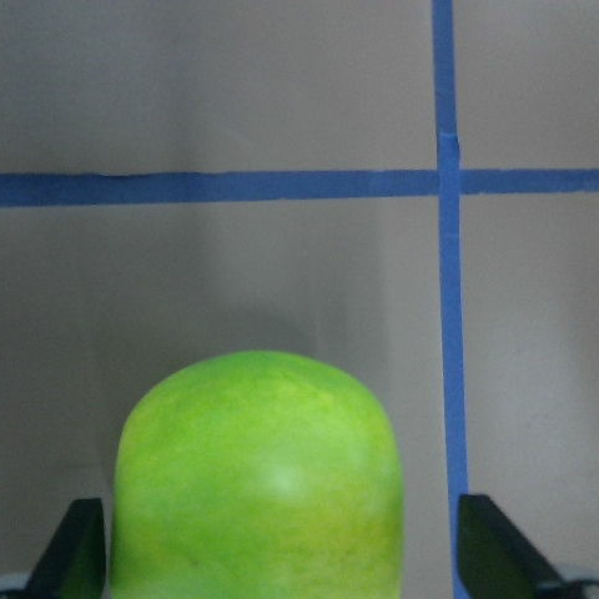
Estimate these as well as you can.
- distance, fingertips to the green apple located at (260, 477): 2.7 cm
